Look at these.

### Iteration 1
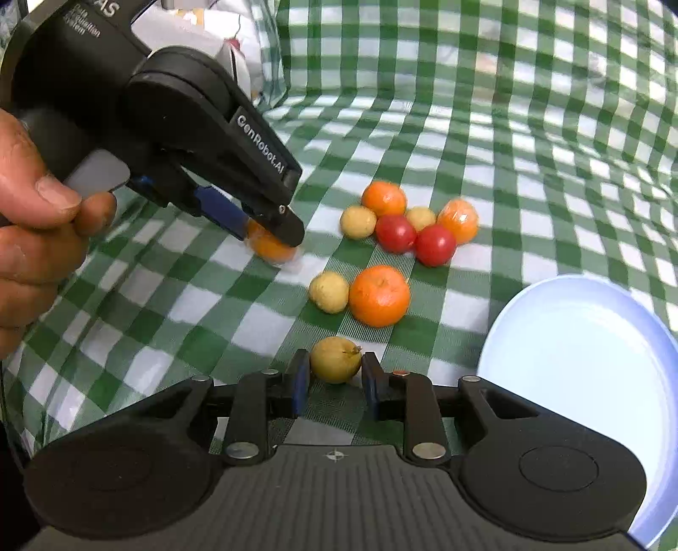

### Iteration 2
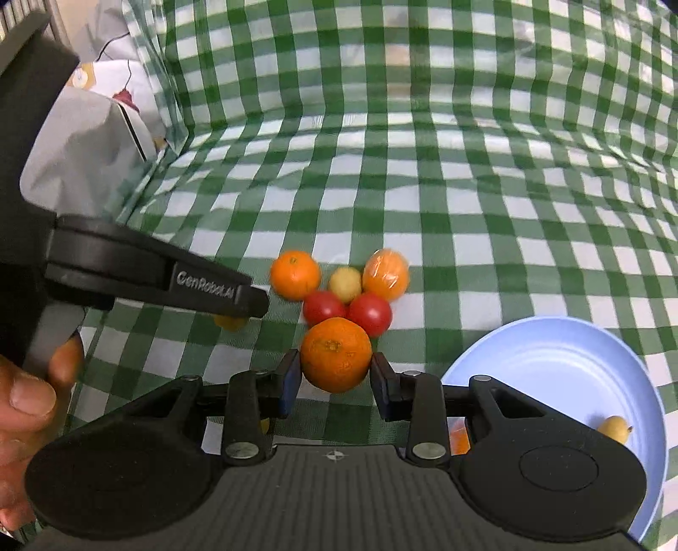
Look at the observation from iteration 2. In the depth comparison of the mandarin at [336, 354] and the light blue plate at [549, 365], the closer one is the mandarin.
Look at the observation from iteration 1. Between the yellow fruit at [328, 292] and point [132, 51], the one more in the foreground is point [132, 51].
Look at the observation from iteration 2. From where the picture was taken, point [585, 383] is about 165 millimeters away.
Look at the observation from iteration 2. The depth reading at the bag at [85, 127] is 258 millimeters.
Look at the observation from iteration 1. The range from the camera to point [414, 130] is 367 millimeters.
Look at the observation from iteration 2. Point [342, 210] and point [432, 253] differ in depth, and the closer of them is point [432, 253].
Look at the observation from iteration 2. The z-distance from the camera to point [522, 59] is 301 millimeters.
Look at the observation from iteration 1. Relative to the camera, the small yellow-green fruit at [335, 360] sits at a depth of 140 millimeters.
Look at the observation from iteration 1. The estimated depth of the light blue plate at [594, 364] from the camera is 159 millimeters.
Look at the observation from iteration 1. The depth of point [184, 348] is 192 millimeters.
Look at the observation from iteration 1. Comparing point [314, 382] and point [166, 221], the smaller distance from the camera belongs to point [314, 382].
